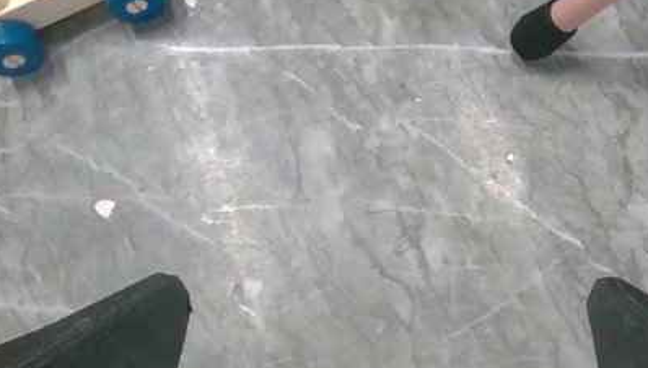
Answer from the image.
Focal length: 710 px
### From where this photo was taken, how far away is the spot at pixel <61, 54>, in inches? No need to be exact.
14 inches.

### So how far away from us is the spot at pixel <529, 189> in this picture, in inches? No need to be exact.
11 inches.

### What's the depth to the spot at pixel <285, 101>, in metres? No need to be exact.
0.32 metres.

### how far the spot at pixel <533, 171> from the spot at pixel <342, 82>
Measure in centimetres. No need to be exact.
9 centimetres.

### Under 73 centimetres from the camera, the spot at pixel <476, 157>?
Yes.

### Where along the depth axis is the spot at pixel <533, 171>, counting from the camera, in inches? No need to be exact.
11 inches.

